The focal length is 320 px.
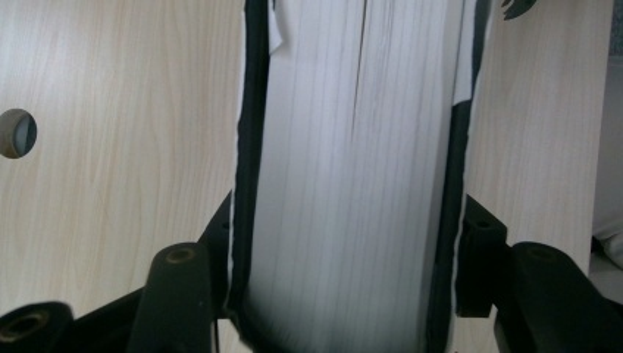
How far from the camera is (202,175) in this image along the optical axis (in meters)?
0.284

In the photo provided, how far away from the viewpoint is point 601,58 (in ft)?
0.800

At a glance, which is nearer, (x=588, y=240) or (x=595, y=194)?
(x=588, y=240)

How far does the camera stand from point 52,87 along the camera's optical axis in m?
0.315

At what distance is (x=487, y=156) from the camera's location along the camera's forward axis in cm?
25.4

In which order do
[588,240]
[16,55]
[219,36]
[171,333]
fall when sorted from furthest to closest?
1. [16,55]
2. [219,36]
3. [588,240]
4. [171,333]

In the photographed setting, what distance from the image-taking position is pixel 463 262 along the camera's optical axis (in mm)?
78

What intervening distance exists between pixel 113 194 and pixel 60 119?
96 millimetres

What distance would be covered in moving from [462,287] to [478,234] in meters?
0.014

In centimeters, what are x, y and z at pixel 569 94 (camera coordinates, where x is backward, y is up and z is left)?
(-24.6, 6.4, -20.0)

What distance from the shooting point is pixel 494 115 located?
254 mm

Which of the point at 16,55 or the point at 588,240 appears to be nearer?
the point at 588,240

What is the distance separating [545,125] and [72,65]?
43.0cm

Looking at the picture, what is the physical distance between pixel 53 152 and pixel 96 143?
0.048 m

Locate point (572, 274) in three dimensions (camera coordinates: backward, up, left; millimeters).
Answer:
(-62, -19, -51)

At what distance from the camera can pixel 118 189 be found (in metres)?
0.296

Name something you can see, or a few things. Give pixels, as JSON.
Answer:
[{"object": "page block", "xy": [353, 168]}]

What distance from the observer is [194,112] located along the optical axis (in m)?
0.290
